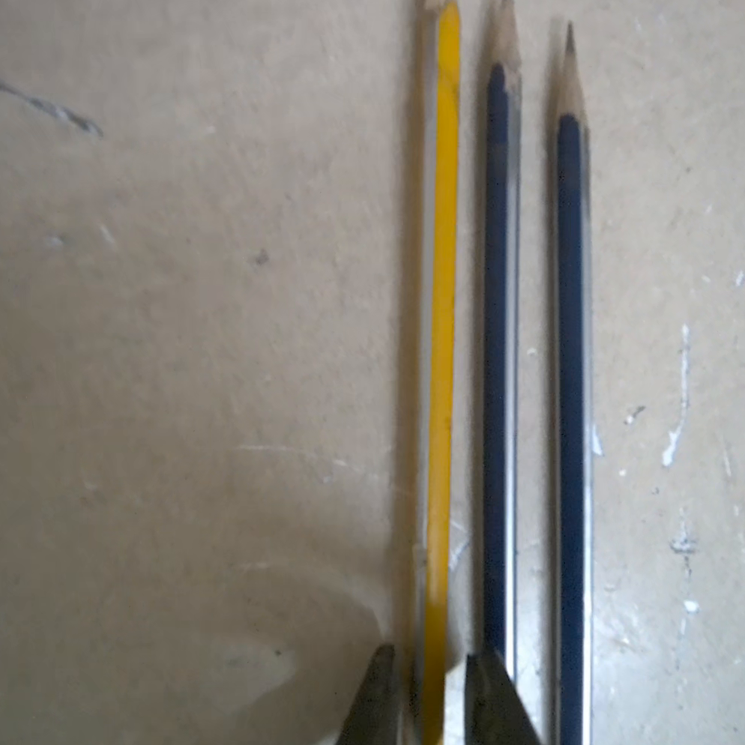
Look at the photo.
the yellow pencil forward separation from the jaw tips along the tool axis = 2 in.
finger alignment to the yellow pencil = Right: 0 in, up: 4 in.
